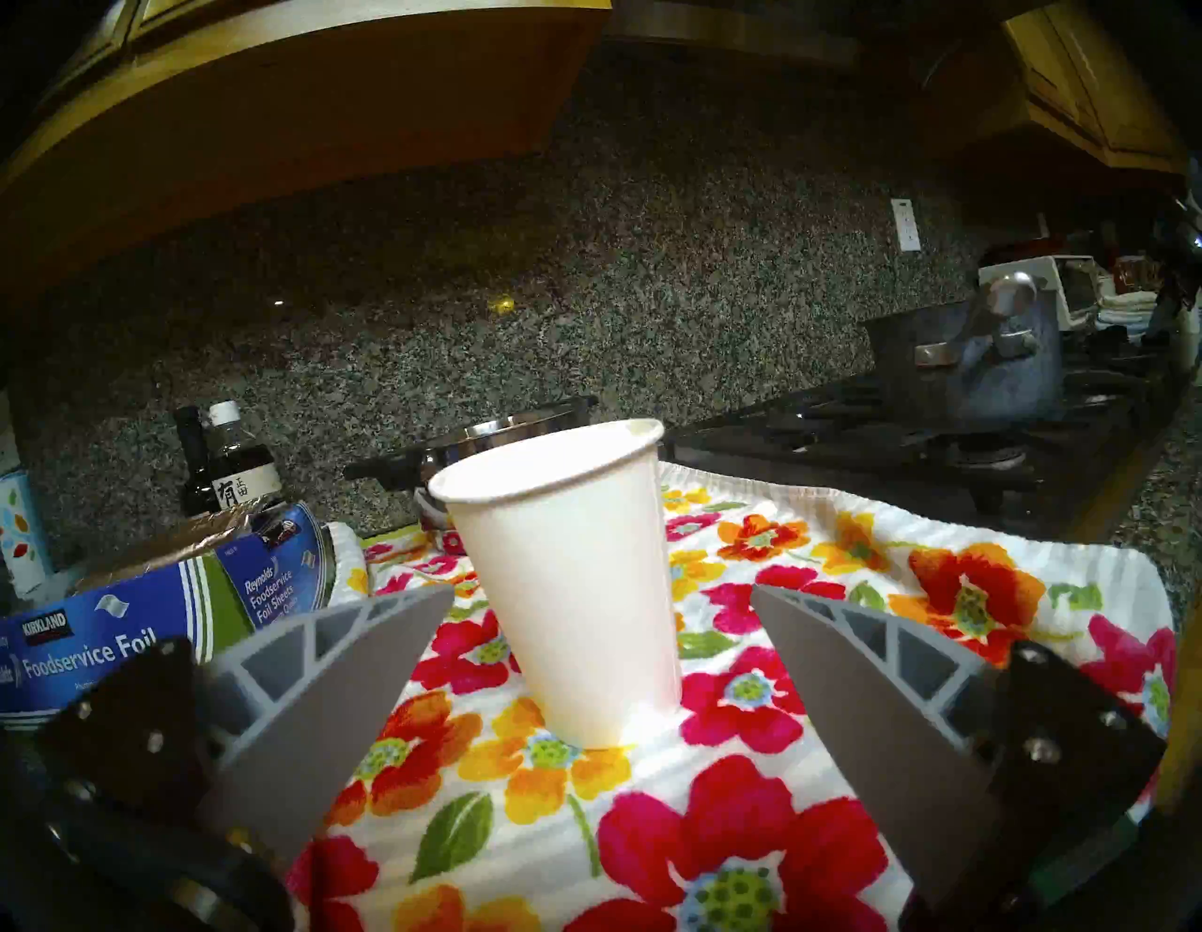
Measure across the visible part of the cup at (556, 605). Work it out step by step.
Real size ≈ 12.6 cm
Edges: (544, 435), (566, 742)
Apparent size = sqrt((566 - 544)^2 + (742 - 435)^2) = 308 px
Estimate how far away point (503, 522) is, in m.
0.13
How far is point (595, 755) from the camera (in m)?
0.16
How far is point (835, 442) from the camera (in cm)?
41.3
